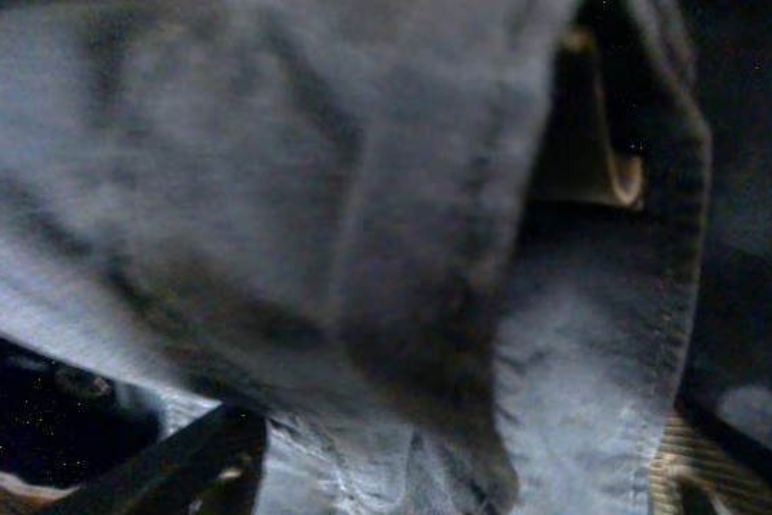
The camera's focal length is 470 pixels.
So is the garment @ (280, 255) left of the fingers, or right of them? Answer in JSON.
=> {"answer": "left"}
